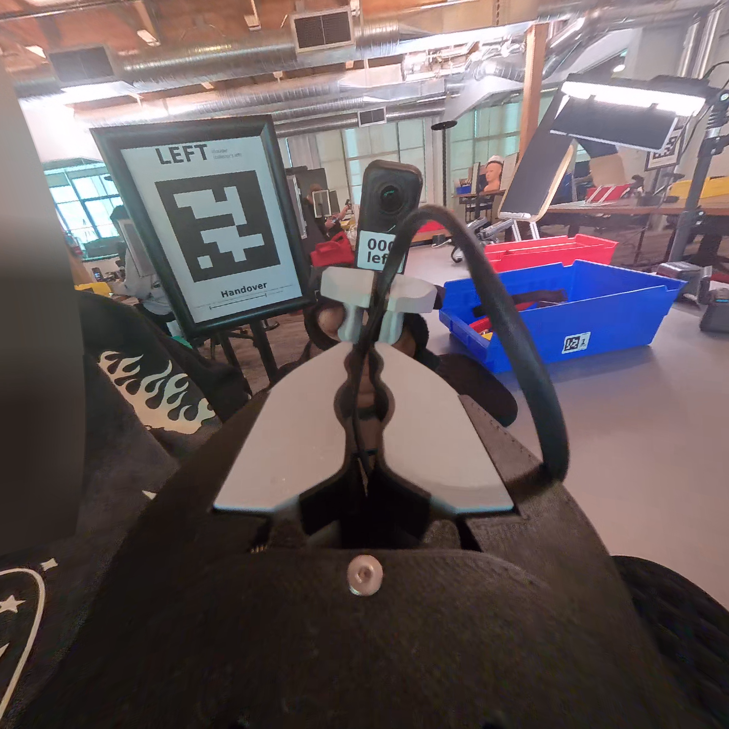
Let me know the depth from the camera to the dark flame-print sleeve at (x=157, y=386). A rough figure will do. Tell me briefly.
I'd say 32 centimeters.

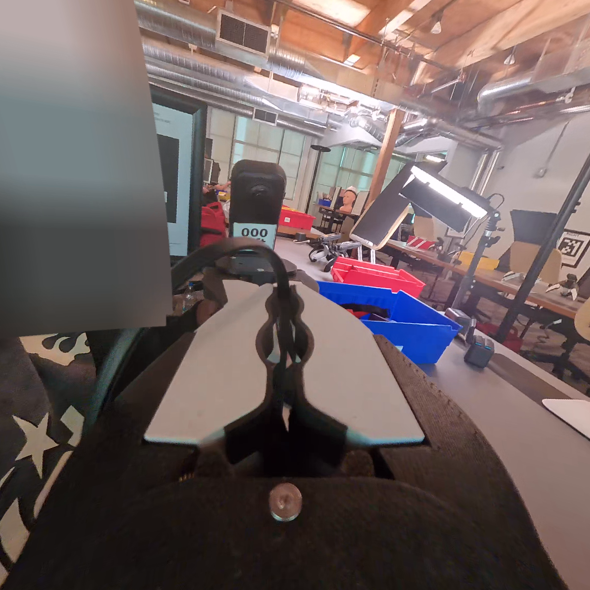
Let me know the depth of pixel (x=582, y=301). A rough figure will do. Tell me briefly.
I'd say 201 centimeters.

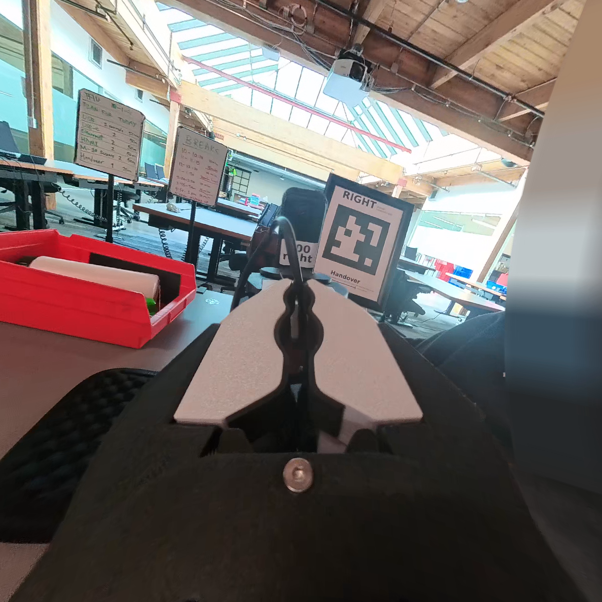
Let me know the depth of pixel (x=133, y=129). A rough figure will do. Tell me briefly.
I'd say 124 centimeters.

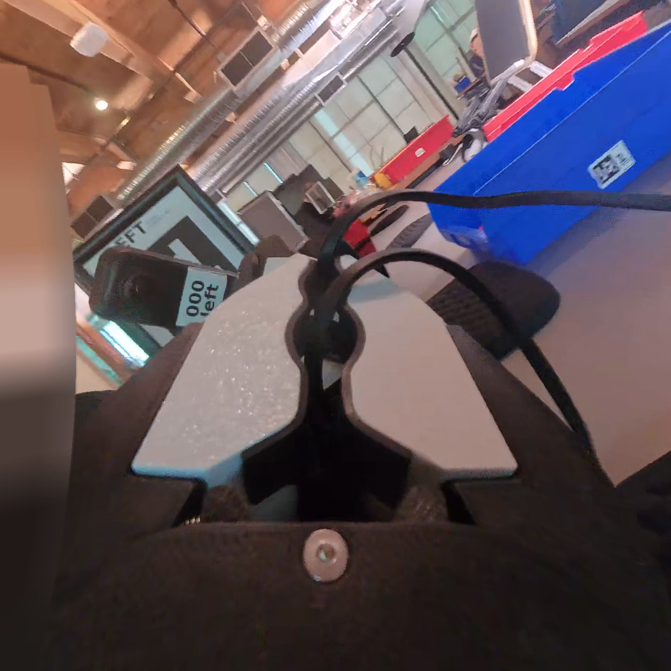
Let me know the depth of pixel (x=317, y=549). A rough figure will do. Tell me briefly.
I'd say 6 centimeters.

